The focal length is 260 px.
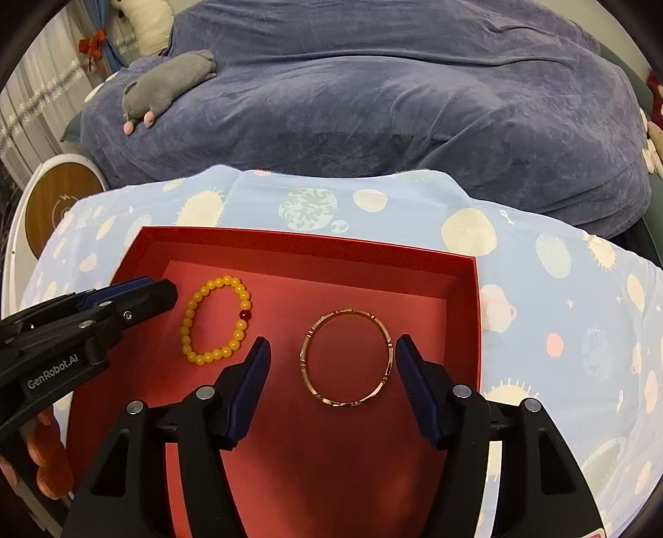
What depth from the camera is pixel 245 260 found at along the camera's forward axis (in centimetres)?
17.2

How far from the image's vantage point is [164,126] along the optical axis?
593mm

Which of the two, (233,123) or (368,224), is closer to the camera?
(368,224)

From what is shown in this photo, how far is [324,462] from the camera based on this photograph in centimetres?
11.9

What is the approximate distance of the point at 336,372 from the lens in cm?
14.5

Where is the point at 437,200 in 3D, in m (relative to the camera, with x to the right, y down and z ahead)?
(0.090, -0.067, 0.201)

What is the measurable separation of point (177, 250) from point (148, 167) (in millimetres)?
823

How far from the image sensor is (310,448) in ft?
0.41

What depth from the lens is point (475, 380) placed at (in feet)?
0.30

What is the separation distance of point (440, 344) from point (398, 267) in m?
0.06

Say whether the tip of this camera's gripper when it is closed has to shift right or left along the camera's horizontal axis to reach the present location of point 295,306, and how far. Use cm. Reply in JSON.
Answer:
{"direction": "left", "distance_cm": 2.6}

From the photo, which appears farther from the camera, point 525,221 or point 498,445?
point 525,221

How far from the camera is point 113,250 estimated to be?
0.751 feet

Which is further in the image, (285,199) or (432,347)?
(285,199)

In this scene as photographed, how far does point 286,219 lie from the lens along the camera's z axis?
0.696 feet

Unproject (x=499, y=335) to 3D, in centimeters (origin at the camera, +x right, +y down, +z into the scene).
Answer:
(11.0, 3.7, 14.1)

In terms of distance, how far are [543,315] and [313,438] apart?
0.600 feet

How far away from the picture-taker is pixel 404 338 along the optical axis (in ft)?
0.37

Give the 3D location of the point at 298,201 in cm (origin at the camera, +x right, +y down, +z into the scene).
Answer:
(-3.0, -6.8, 21.9)

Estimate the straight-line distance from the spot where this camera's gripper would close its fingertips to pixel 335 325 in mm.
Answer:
31

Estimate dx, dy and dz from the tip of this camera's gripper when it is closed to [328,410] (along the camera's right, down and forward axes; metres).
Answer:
(-0.004, 0.040, 0.005)

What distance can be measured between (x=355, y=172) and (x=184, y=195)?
1.611 feet

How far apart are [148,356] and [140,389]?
0.093ft

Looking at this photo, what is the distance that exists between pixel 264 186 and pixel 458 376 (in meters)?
0.23

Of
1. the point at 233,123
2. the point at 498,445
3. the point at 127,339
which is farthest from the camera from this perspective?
the point at 233,123

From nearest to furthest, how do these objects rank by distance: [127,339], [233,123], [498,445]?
[498,445] < [127,339] < [233,123]

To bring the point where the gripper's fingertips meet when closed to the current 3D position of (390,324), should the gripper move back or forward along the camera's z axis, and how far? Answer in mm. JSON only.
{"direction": "forward", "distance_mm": 27}
